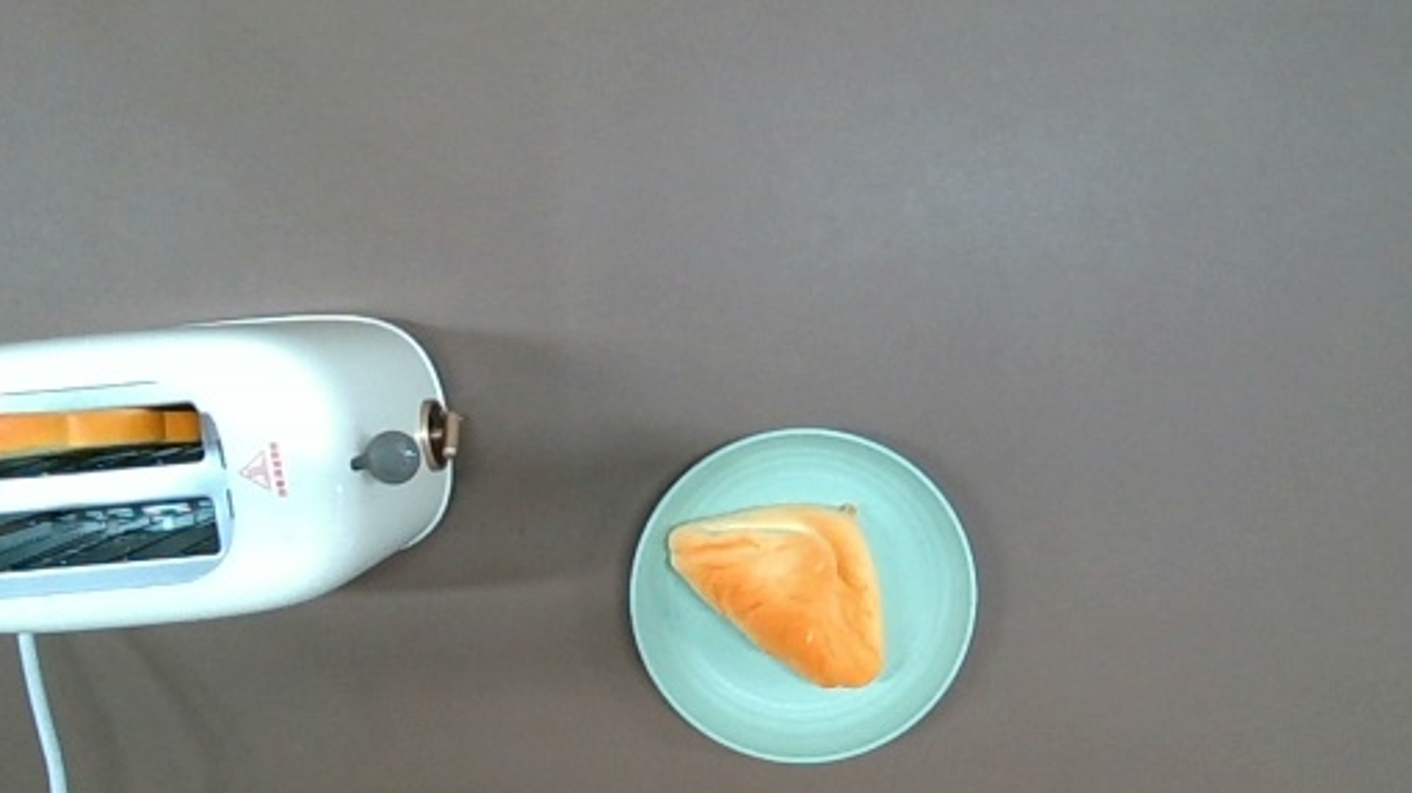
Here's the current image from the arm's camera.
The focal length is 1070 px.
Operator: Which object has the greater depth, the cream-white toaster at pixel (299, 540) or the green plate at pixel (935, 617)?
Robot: the green plate
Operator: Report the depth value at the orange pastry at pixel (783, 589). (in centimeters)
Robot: 59.3 centimeters
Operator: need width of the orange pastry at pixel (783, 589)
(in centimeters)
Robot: 10.2 centimeters
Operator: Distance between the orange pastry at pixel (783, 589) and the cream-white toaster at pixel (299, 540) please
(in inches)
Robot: 9.9 inches
